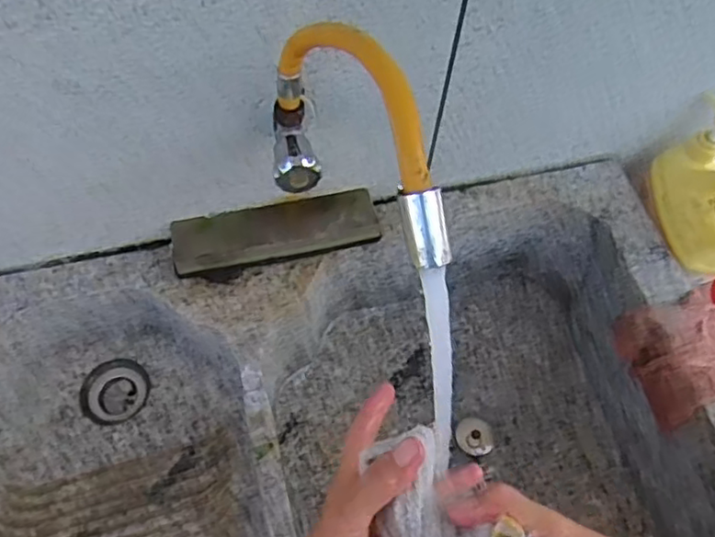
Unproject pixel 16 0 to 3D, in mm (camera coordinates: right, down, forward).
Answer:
(-211, -166, 391)

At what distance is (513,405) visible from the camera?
0.77m

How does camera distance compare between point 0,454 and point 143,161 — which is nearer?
point 143,161

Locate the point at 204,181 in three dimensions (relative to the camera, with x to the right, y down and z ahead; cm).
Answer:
(-14.0, -7.9, 57.9)

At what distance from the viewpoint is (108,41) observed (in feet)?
1.42

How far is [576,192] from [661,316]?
6.18 inches

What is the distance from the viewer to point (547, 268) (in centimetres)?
79.4

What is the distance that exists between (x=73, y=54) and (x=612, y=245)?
531mm

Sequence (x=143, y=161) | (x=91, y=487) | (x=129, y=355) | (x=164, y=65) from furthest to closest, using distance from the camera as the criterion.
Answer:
(x=129, y=355), (x=91, y=487), (x=143, y=161), (x=164, y=65)

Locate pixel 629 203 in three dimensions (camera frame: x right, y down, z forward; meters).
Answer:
(0.292, -0.070, 0.678)

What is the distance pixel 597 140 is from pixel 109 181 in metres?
0.49

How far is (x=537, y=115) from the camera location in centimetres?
61.7

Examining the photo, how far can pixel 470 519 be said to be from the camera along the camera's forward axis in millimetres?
358

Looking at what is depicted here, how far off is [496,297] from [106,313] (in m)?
0.47

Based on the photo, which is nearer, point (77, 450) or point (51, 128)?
point (51, 128)

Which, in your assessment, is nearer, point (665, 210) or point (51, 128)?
point (51, 128)

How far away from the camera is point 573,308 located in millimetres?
775

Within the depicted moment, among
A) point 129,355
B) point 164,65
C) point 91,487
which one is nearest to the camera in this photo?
point 164,65

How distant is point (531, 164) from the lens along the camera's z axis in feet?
2.24

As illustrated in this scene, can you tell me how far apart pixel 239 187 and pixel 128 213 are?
0.11m

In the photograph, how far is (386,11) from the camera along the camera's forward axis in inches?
18.37

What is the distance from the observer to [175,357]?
2.196 ft

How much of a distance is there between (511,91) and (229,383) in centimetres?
39.8
